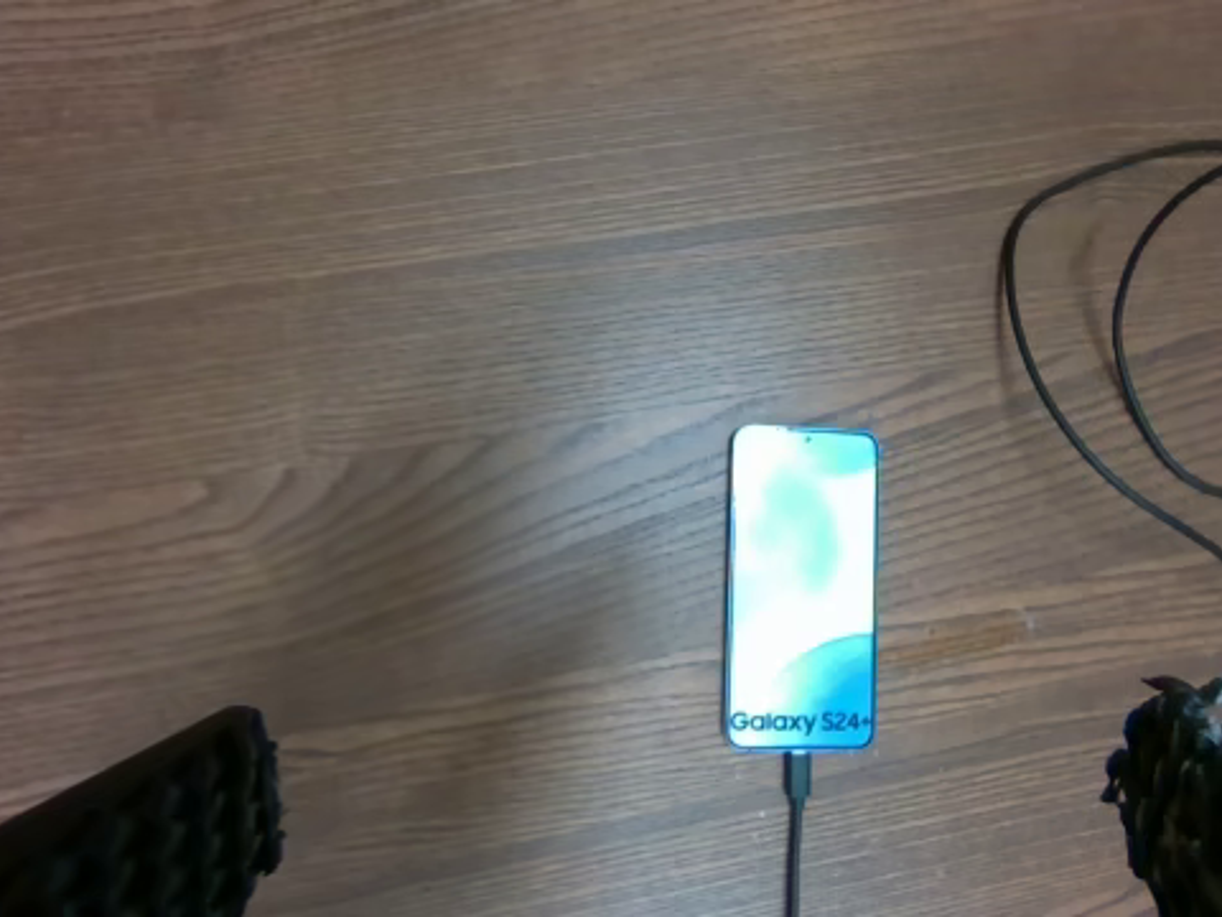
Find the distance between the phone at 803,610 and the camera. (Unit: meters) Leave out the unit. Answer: 0.411
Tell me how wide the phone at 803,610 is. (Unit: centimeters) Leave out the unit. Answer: 7.4
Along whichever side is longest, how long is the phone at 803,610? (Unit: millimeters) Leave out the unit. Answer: 157
